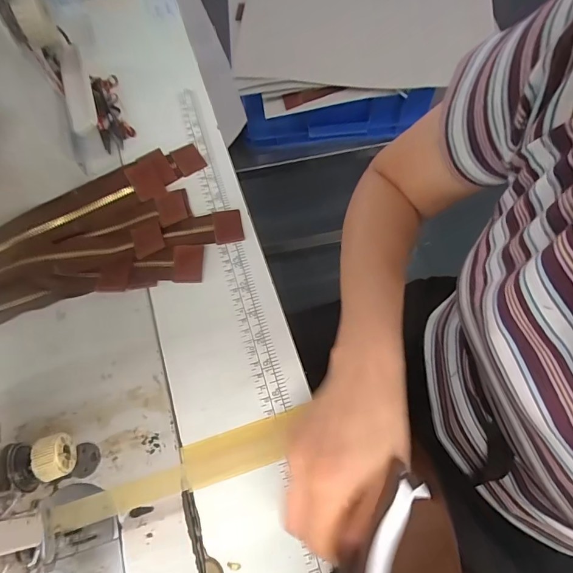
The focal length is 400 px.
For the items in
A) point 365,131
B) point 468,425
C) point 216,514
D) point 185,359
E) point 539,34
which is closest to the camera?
point 539,34

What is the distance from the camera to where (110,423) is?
12.34 inches

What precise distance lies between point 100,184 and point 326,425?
0.30 metres

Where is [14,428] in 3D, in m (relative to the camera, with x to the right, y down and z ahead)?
(-0.212, 0.111, 0.313)

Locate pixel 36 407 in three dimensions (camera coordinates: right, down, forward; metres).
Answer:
(-0.201, 0.097, 0.323)

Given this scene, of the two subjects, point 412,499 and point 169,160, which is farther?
point 169,160

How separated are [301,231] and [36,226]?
0.90m

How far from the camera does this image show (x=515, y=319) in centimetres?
23.3

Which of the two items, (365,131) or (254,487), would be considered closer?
(254,487)

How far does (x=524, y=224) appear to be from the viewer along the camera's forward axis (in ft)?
0.79

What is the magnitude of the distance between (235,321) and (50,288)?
163mm

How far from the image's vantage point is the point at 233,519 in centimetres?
28.5

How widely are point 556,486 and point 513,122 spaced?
0.22m

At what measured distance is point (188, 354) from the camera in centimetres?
33.2

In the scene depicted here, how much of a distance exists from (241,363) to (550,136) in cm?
25.5

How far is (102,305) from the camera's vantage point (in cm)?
35.1

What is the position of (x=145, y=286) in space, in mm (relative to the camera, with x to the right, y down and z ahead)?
(-125, 0, 356)

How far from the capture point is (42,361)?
1.109 feet

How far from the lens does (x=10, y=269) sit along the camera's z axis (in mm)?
327

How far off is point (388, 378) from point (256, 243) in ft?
0.60

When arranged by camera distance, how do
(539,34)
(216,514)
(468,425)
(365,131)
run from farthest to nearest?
(365,131), (468,425), (216,514), (539,34)

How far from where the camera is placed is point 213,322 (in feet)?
1.12

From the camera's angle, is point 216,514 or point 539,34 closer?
point 539,34
